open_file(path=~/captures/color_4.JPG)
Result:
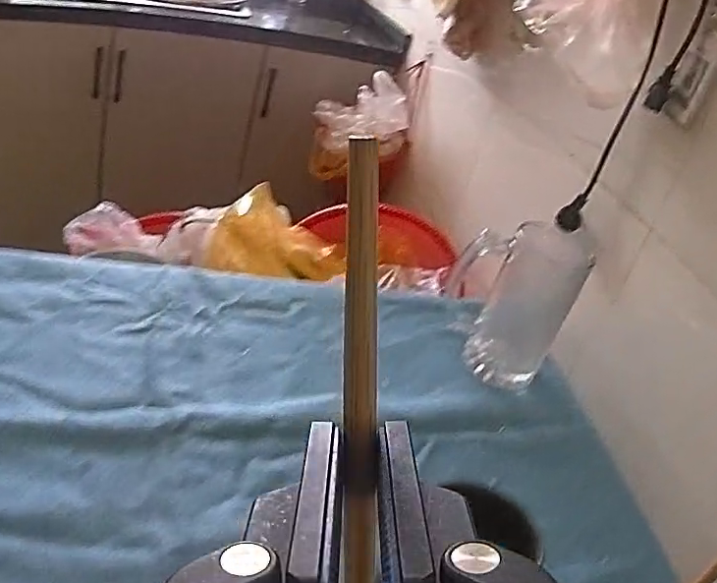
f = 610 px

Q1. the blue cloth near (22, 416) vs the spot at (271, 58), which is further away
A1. The spot at (271, 58)

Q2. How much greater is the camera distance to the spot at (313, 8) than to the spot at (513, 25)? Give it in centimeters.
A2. 73.6 centimetres

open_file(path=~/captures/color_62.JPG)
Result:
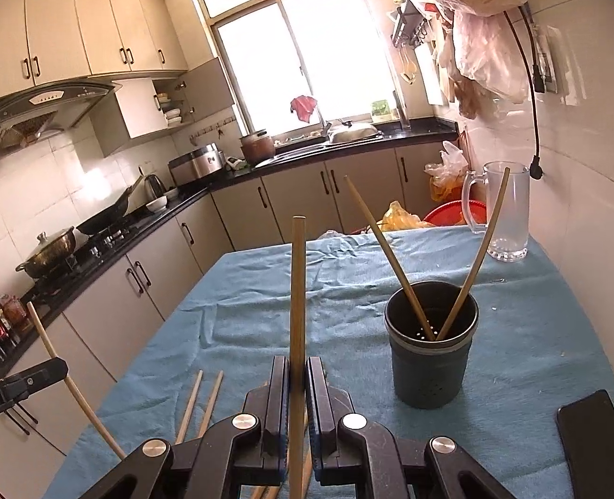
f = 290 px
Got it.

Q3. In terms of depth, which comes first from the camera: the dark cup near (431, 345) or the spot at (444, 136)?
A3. The dark cup near (431, 345)

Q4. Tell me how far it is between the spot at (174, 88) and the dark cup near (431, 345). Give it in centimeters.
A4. 245.1 centimetres

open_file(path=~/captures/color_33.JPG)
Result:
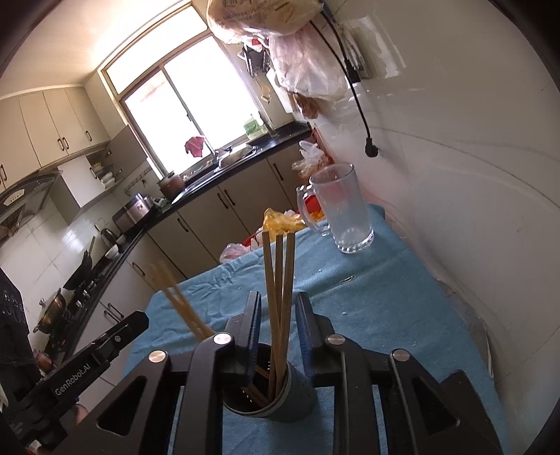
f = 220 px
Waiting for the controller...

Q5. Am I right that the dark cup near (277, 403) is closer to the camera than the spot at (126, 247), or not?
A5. Yes

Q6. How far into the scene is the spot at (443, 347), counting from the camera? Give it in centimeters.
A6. 17.8 centimetres

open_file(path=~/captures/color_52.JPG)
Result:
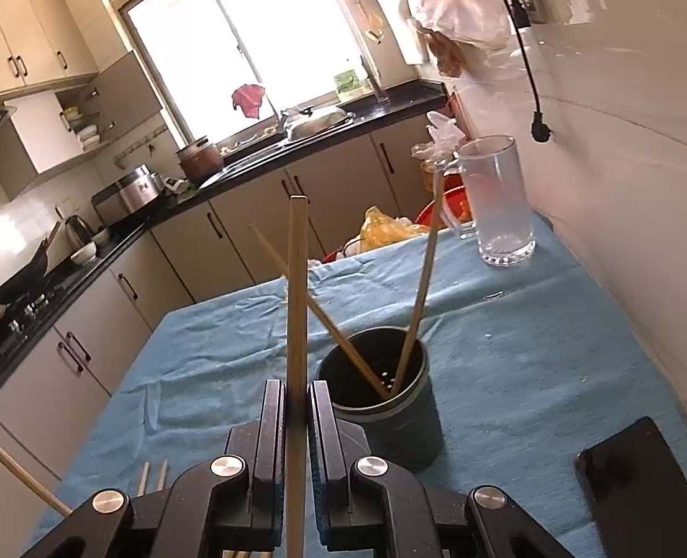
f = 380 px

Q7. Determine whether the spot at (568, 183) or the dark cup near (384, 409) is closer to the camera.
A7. The dark cup near (384, 409)

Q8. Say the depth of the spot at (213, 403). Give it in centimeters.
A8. 43.5 centimetres

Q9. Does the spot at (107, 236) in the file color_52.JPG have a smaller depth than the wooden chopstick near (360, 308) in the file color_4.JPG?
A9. No

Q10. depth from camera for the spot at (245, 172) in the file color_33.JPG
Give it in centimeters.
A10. 132.7 centimetres

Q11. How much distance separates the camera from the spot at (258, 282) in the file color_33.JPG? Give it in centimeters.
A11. 44.5 centimetres

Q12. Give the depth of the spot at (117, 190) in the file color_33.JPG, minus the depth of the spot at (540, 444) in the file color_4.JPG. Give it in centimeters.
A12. 124.7 centimetres

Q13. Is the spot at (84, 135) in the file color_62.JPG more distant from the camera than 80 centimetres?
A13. Yes

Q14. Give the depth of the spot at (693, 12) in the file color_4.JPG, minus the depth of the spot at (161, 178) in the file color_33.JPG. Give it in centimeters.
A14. -123.8 centimetres

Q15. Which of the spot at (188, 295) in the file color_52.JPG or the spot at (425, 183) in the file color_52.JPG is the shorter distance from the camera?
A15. The spot at (425, 183) in the file color_52.JPG

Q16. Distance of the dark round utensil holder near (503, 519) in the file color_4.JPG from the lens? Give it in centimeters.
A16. 33.6 centimetres

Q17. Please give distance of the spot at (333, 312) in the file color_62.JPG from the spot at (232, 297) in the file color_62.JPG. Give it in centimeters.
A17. 20.7 centimetres

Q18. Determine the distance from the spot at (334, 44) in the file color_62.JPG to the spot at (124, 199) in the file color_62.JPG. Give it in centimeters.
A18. 165.5 centimetres

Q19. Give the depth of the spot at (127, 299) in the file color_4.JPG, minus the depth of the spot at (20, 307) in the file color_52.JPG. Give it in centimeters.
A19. -49.2 centimetres

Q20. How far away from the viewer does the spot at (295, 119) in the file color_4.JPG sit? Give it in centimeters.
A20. 146.7 centimetres

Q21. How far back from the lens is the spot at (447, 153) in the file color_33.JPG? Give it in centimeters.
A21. 23.8 centimetres

